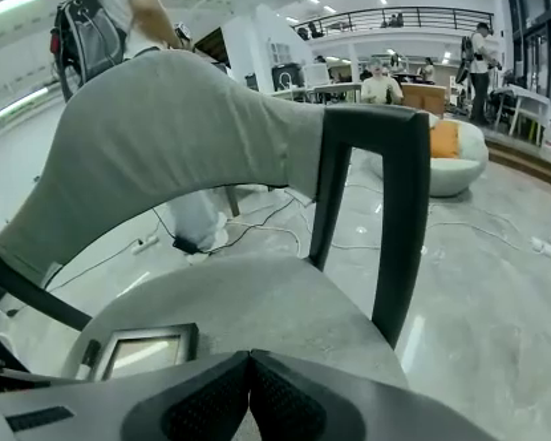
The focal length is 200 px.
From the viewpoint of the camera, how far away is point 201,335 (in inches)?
7.68

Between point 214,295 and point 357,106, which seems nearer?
point 357,106

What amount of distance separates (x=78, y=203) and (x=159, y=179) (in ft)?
0.492

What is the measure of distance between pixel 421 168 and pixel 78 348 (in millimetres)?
453

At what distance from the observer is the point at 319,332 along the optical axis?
18.7 centimetres

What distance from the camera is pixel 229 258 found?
0.321 meters

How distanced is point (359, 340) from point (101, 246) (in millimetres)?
1969

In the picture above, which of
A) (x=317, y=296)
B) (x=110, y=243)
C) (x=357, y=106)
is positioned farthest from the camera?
(x=110, y=243)

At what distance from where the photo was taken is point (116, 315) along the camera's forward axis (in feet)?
0.758

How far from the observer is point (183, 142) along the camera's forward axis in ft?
1.023

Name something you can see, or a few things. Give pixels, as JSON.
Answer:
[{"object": "pale sofa", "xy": [464, 166]}, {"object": "polished grey stone floor", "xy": [518, 303]}, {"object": "railed mezzanine", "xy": [412, 17]}]

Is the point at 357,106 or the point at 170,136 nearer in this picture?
the point at 357,106

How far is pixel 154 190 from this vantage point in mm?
328

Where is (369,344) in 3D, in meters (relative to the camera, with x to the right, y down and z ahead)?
(0.097, 0.119, 0.168)

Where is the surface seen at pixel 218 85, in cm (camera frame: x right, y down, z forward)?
(-8.2, -21.1, 28.0)

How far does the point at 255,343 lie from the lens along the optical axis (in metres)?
0.183

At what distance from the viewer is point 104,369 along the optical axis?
15.0 cm

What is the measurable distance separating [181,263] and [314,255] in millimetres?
905
